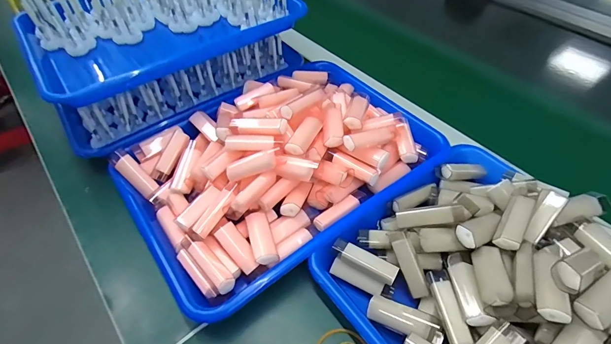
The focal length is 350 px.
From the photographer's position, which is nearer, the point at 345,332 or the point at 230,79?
the point at 345,332

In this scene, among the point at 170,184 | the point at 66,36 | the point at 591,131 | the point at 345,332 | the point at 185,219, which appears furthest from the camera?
the point at 591,131

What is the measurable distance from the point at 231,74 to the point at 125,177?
206mm

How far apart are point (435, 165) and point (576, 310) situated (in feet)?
0.594

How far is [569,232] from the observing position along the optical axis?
0.311 metres

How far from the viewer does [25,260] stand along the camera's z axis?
1.062 metres

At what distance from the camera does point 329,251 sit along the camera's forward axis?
1.094 feet

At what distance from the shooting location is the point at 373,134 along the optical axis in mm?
377

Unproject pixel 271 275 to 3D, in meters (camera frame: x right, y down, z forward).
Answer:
(-0.030, 0.091, 0.311)

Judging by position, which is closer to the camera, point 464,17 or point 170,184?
point 170,184

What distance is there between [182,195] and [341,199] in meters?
0.174

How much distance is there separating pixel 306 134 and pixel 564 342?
0.894 feet

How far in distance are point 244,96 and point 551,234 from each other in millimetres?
357

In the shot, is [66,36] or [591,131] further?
[591,131]

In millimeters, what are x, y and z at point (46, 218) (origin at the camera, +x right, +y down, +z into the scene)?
(-819, 145, 1116)

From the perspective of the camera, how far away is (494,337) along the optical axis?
0.259 meters

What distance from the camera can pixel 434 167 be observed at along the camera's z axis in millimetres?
390

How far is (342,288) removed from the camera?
12.73 inches

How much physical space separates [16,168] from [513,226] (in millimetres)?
1557

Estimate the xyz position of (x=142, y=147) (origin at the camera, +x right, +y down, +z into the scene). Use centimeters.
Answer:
(-19.2, -2.9, 41.6)

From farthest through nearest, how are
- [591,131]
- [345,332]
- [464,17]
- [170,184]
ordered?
[464,17], [591,131], [170,184], [345,332]

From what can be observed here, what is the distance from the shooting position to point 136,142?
0.422 metres

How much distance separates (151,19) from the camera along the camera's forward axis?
49.1cm
